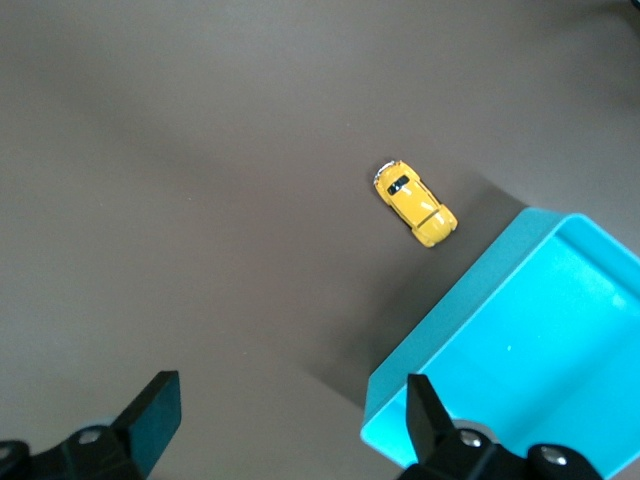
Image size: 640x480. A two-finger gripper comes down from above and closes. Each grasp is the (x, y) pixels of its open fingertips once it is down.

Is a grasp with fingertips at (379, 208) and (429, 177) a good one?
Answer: Yes

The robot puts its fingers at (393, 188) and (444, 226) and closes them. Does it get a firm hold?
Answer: No

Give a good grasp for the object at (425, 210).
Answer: [[392, 221], [435, 184]]

